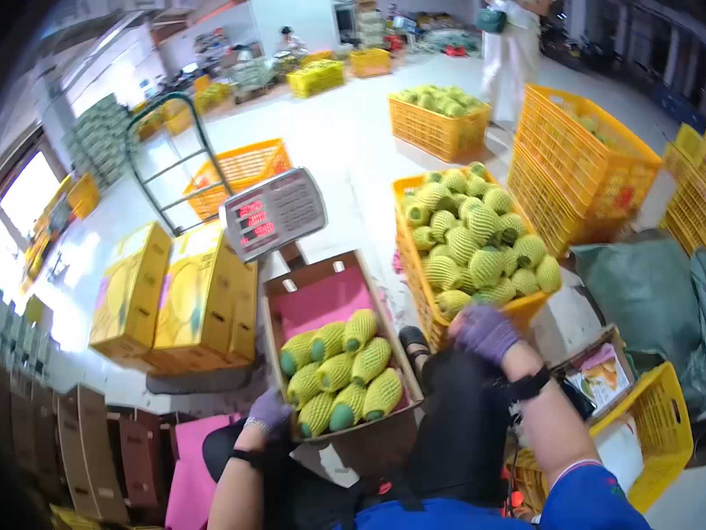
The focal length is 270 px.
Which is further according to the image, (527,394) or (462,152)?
(462,152)

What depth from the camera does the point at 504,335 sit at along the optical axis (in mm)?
334

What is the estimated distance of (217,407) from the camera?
91.5 cm

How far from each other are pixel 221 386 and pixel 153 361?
274 millimetres

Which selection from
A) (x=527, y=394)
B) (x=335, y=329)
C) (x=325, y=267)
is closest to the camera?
(x=527, y=394)

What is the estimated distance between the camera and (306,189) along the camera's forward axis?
0.623m

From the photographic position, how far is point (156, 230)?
0.761 metres

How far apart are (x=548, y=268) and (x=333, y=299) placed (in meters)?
0.588

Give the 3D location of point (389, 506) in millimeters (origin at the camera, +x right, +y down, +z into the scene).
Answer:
(45, 392, 310)

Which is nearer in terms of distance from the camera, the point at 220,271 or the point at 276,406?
the point at 276,406

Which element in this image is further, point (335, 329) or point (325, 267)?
point (325, 267)

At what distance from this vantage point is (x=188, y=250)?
78.4 centimetres

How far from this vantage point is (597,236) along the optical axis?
0.784m

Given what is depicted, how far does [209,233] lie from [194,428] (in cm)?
63.7

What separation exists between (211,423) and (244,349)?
0.867 feet

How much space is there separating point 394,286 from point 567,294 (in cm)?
73.6

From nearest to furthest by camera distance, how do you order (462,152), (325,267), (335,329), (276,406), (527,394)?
(527,394)
(276,406)
(335,329)
(325,267)
(462,152)

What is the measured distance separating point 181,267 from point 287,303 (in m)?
0.391

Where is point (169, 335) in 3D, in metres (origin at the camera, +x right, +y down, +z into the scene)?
(-0.527, 0.189, 0.624)

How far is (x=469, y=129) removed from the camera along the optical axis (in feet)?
4.418

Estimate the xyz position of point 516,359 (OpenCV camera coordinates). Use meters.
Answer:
(0.223, 0.131, 0.309)

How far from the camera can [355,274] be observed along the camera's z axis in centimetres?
73.5

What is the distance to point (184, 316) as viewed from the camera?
2.114ft
